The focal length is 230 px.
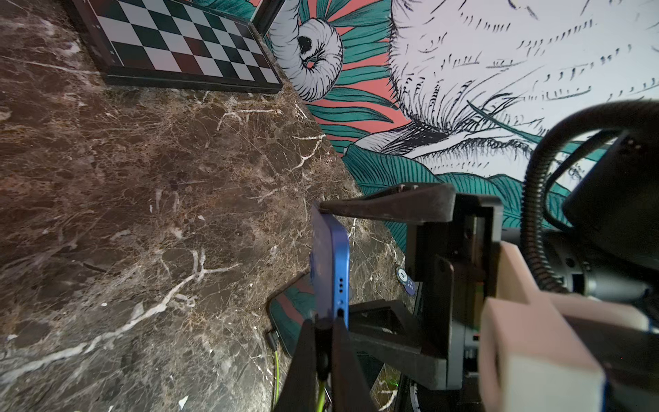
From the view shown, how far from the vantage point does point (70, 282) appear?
0.607ft

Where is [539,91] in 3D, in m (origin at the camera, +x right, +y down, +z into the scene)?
(0.382, -0.178, 0.409)

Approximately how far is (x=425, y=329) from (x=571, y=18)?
518mm

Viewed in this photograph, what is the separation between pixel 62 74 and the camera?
0.24 m

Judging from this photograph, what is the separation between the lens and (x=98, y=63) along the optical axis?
0.853 ft

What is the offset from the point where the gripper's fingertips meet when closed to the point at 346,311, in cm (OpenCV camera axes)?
(1.0, -0.5, 0.5)

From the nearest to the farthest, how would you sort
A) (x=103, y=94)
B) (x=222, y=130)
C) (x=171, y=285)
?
(x=171, y=285) → (x=103, y=94) → (x=222, y=130)

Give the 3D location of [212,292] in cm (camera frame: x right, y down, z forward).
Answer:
(-12.2, 9.5, 25.2)

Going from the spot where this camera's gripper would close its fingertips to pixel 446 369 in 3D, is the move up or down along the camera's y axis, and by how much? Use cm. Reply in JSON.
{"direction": "down", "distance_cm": 4.2}

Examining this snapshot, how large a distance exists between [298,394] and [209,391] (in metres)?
0.22

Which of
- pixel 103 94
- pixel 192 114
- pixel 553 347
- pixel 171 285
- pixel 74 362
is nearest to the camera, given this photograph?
pixel 553 347

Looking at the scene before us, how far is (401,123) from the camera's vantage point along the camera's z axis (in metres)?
0.54

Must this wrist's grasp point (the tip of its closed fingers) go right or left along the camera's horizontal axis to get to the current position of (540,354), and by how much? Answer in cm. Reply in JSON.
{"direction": "right", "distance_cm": 5.7}

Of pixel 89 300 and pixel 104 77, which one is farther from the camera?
pixel 104 77

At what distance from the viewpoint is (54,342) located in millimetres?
168

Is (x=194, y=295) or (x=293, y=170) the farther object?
(x=293, y=170)

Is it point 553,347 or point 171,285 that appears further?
point 171,285

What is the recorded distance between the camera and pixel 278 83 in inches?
18.10

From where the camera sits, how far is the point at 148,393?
0.620ft

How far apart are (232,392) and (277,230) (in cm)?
18.0

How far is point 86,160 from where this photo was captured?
8.83 inches

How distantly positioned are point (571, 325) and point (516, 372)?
0.02 metres

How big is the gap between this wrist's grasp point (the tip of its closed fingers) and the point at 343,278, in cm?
2.1

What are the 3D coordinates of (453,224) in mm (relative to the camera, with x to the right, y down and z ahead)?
(82, 15, 146)

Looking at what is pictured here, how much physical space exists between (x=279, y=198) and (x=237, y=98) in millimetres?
184

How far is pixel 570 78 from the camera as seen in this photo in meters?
0.39

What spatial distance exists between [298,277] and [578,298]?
0.29 meters
